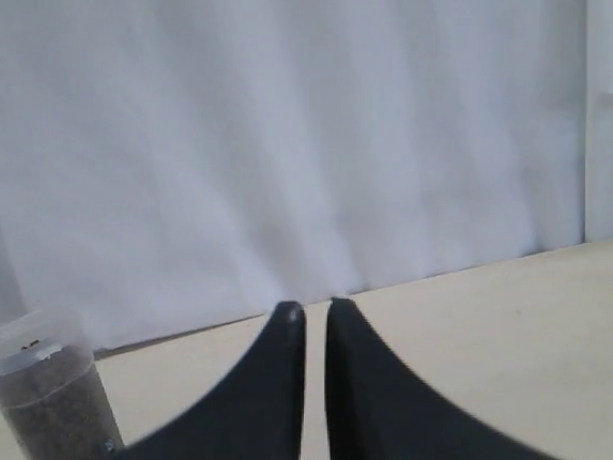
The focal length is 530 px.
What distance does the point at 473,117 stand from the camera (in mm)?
676

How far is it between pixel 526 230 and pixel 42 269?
0.65 metres

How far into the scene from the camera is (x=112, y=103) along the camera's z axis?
63.5cm

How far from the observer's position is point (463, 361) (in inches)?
21.09

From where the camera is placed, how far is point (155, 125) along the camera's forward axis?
0.65 meters

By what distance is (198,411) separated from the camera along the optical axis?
7.1 centimetres

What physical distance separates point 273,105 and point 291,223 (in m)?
0.16

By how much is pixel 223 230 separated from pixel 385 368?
62.4 cm

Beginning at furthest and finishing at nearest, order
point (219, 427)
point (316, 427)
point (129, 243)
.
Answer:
1. point (129, 243)
2. point (316, 427)
3. point (219, 427)

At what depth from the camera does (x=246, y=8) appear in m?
0.61

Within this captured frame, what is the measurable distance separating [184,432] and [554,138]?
2.390 ft

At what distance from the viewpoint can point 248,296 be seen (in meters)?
0.73

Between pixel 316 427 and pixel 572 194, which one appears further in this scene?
pixel 572 194

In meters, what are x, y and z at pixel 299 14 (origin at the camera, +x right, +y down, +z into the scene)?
(-0.009, -0.254, 0.619)

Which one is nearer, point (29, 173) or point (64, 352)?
point (64, 352)

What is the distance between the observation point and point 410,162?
27.09 inches

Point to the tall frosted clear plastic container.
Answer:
[47,411]

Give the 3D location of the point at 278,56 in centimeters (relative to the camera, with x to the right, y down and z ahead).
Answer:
(-3.4, -21.0, 63.3)
